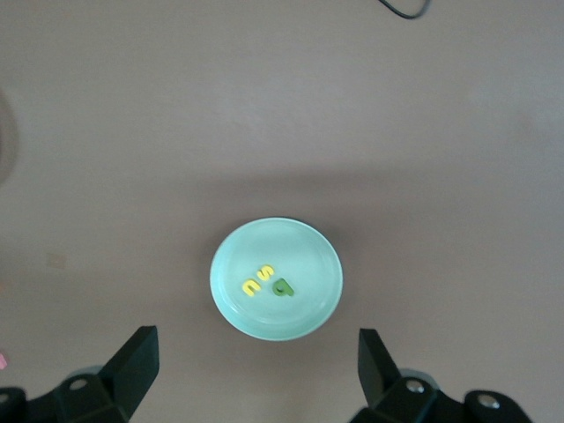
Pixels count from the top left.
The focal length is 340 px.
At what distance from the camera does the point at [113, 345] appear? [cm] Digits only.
56.3
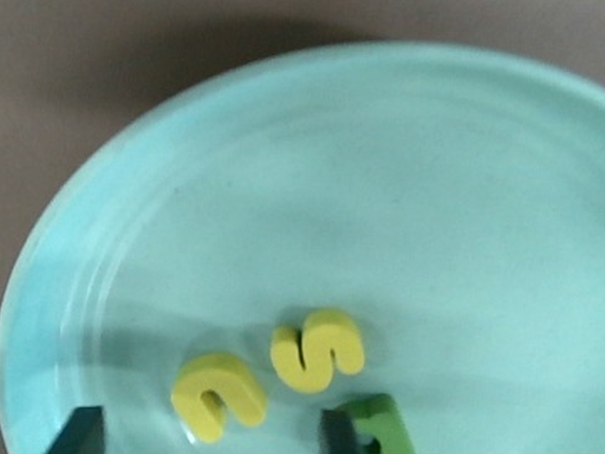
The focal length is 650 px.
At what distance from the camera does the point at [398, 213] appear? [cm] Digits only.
17.0
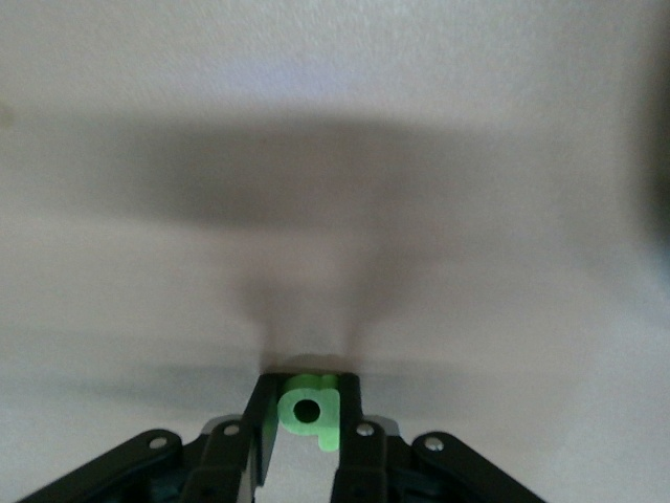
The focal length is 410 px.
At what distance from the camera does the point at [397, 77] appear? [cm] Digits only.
11.4
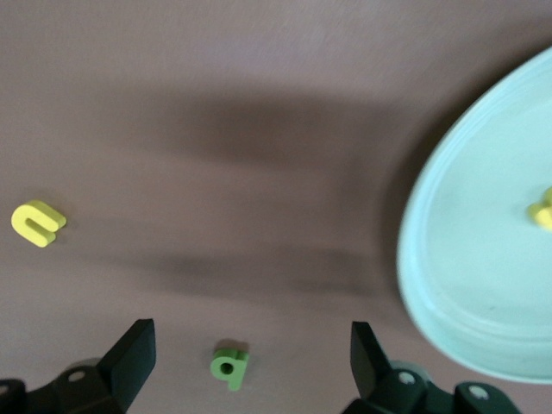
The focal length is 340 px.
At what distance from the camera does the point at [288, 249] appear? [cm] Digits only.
20.0
